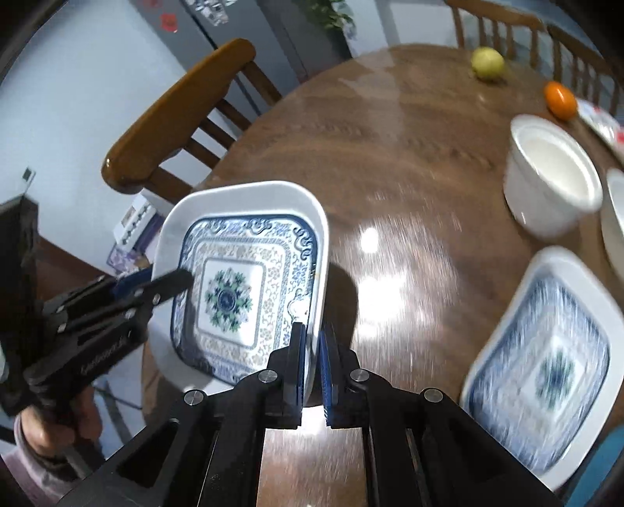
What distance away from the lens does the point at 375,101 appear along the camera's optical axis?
25.6cm

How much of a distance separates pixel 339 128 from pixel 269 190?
16.5 centimetres

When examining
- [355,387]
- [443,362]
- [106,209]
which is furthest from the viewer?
[106,209]

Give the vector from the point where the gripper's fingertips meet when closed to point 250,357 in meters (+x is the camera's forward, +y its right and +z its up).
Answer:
(0.016, -0.040, -0.022)

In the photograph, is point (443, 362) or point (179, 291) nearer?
point (443, 362)

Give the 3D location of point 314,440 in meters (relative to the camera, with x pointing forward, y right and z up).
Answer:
(0.133, 0.003, -0.118)

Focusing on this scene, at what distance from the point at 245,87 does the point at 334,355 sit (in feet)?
4.71

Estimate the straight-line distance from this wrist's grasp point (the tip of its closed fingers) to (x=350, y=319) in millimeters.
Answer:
41

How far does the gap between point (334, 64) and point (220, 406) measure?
1451 millimetres

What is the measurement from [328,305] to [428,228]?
0.314 ft

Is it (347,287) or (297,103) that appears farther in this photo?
(297,103)

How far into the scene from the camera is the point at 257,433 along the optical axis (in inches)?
2.18

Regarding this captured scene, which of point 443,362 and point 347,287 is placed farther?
point 347,287

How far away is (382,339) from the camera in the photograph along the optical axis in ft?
0.48

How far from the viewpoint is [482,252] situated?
143 millimetres

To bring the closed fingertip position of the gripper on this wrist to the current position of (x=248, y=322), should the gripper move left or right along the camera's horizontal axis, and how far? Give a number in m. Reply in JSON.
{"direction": "left", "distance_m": 0.041}

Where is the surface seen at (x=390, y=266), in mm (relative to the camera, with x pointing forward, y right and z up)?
(164, 58, 0)

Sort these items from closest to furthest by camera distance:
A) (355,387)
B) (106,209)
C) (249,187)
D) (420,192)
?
(355,387), (249,187), (420,192), (106,209)

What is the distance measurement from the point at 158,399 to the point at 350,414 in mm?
231

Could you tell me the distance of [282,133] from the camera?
0.29m

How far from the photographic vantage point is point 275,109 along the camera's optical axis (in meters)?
0.33

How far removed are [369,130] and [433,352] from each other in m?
0.23

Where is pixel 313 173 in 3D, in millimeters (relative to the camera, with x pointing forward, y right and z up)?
(232, 4, 95)

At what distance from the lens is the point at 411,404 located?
67mm

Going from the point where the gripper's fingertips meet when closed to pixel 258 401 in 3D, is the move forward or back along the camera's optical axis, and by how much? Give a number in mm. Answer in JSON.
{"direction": "back", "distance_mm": 62}

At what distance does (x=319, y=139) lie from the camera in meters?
0.25

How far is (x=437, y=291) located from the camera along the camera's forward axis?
0.479 feet
